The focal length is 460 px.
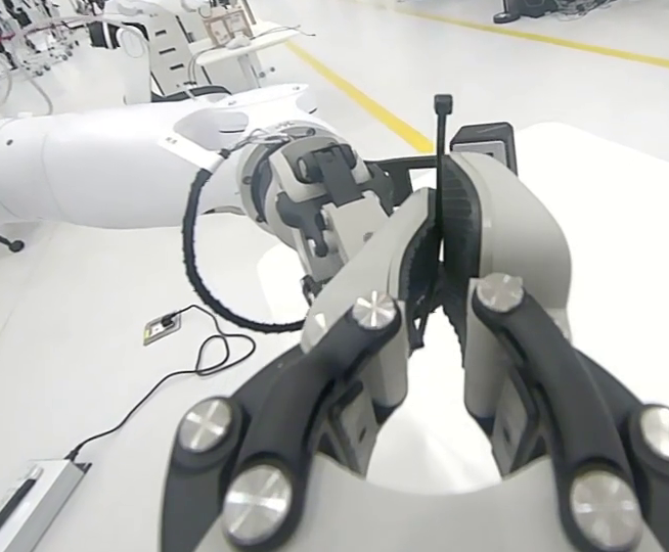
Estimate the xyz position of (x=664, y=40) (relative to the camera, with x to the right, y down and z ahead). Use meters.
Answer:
(2.065, -1.463, 2.275)

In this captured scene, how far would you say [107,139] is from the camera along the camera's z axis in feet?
1.140

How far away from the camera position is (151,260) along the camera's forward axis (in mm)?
2261

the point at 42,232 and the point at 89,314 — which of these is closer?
the point at 89,314

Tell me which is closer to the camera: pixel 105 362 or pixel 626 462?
pixel 626 462

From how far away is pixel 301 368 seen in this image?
0.085 metres

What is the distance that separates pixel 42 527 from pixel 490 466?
1334mm

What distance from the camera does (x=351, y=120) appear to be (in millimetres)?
2773

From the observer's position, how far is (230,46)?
2.635m

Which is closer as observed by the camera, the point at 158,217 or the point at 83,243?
the point at 158,217

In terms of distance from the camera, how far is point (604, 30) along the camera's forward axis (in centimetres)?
267.3

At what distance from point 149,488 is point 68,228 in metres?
1.905

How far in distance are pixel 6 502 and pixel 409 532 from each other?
163.5cm

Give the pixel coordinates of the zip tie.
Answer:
(441, 129)

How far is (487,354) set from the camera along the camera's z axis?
87 millimetres

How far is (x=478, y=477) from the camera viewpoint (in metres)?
0.393

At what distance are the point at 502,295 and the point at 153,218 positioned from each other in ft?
1.075

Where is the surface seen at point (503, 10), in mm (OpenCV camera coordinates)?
(1519, -2413, 3561)
